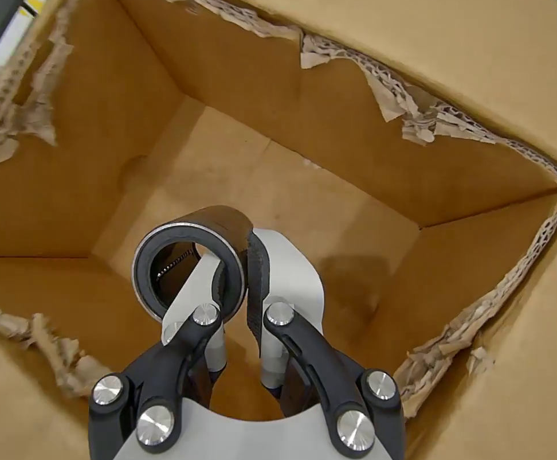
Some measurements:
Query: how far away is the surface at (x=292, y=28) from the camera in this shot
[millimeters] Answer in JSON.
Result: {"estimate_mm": 138}
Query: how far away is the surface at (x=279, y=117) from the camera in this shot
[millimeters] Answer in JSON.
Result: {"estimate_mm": 232}
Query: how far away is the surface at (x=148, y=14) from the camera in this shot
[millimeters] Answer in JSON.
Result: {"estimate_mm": 182}
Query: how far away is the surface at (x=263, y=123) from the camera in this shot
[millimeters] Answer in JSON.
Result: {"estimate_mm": 261}
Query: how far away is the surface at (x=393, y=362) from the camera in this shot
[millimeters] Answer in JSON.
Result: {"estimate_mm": 171}
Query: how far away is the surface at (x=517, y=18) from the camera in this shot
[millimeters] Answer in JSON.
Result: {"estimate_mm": 128}
